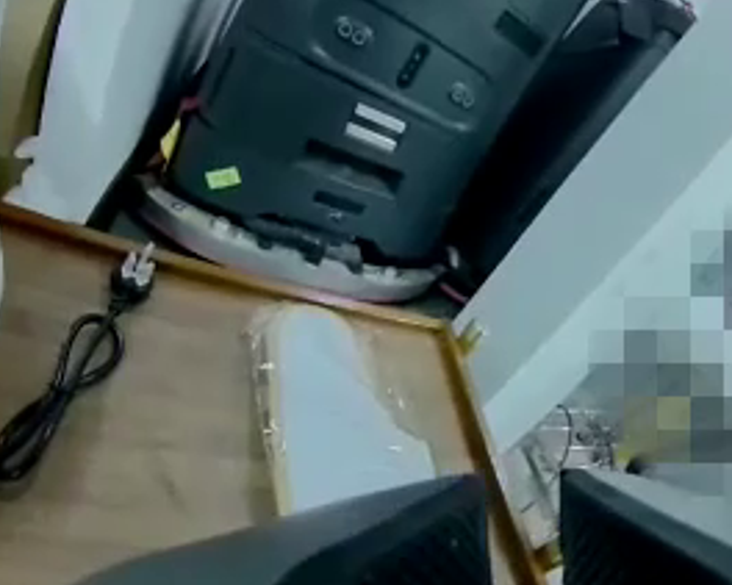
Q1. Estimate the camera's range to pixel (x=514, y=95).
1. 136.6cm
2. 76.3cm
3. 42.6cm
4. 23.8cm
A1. 2.

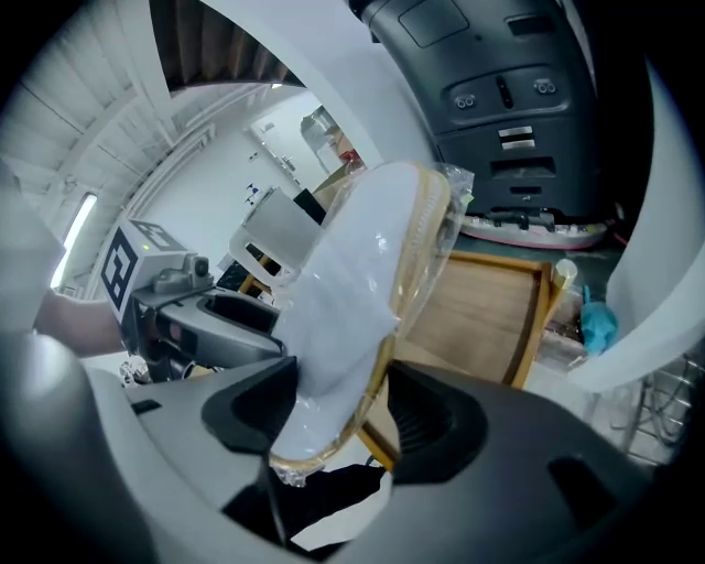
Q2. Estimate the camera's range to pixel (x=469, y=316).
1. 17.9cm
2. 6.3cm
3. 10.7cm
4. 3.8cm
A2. 1.

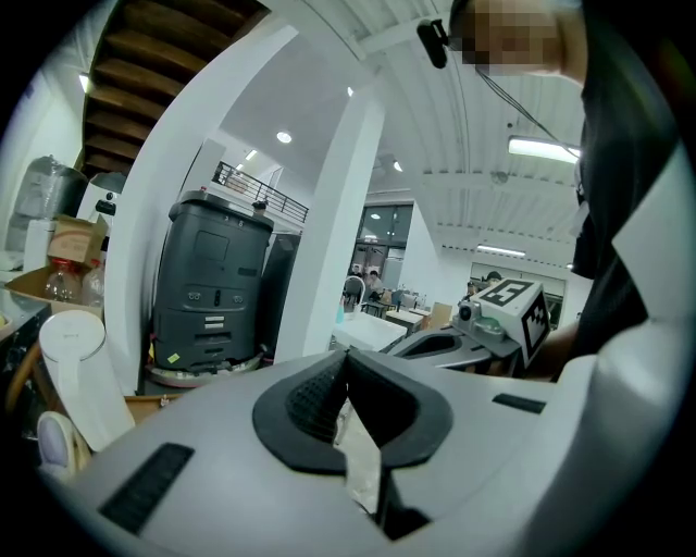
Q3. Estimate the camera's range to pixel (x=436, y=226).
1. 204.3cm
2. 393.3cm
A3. 2.

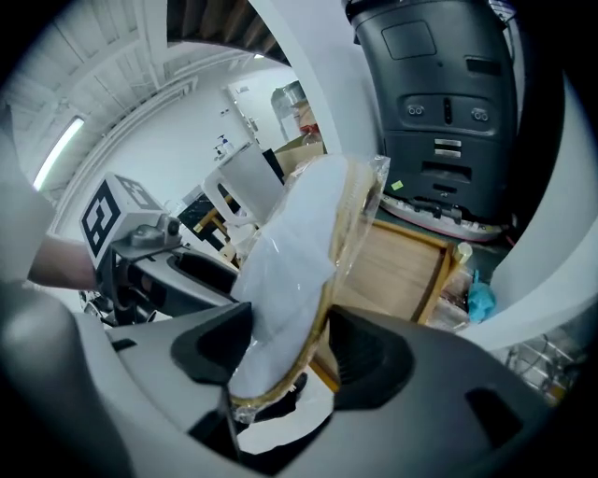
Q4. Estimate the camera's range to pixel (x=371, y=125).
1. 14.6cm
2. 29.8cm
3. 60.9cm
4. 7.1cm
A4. 3.

